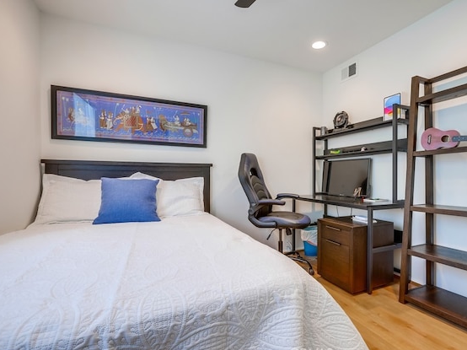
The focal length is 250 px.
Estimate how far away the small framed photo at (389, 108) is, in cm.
252.5
